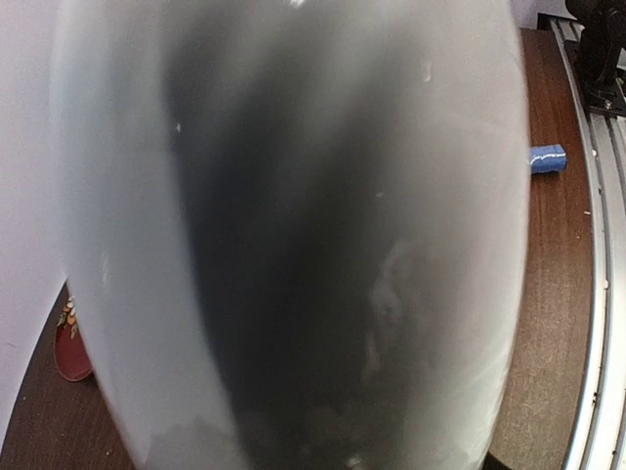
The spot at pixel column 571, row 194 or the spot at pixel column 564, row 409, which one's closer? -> The spot at pixel column 564, row 409 is closest.
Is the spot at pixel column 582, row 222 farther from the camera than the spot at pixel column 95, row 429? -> No
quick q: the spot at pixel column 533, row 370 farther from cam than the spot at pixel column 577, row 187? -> No
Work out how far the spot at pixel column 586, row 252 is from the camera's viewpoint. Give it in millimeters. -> About 233mm.
